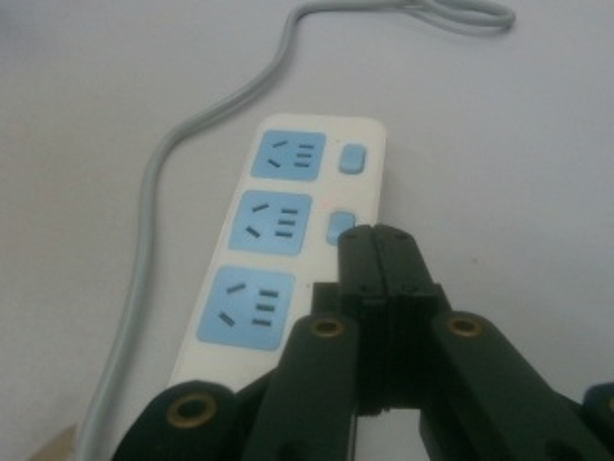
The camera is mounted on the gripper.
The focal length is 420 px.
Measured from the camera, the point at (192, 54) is 31.9 cm away.
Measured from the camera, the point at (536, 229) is 20.9 cm away.
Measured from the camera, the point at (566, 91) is 26.2 cm away.
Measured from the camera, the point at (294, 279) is 17.5 cm away.
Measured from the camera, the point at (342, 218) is 19.0 cm away.
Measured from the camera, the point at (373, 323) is 7.8 cm away.
